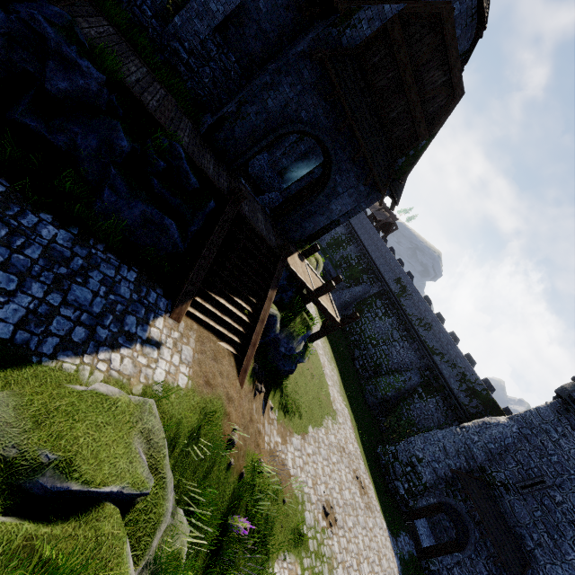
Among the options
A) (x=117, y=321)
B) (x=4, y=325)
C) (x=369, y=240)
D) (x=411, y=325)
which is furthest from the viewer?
(x=369, y=240)

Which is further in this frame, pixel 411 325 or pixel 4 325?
pixel 411 325

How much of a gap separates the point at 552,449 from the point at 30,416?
27.7 meters

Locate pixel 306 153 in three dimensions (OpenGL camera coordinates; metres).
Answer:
(1.34, 9.32, -19.95)

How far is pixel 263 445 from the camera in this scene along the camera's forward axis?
10609mm

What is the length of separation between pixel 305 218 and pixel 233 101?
216 inches

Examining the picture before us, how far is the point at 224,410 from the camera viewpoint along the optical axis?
7.89m

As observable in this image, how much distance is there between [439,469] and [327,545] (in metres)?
14.2

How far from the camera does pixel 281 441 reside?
12352 millimetres

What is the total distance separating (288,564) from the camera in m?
9.29

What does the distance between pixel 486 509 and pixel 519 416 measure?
22.5 feet

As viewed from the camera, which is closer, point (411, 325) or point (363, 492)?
point (363, 492)

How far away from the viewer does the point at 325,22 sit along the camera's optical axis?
935cm

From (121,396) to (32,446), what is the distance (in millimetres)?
1481

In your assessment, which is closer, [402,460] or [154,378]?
[154,378]

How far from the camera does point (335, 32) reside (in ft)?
30.0

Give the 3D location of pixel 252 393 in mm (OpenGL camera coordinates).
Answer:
(-1234, -3672, -10000)

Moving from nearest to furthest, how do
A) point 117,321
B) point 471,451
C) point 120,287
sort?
point 117,321
point 120,287
point 471,451

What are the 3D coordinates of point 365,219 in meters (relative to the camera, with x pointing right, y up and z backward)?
(12.43, 10.85, -46.00)

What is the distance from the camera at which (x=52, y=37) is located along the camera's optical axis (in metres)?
5.35

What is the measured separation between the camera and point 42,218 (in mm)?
5684

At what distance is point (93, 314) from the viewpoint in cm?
559

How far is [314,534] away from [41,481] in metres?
11.3
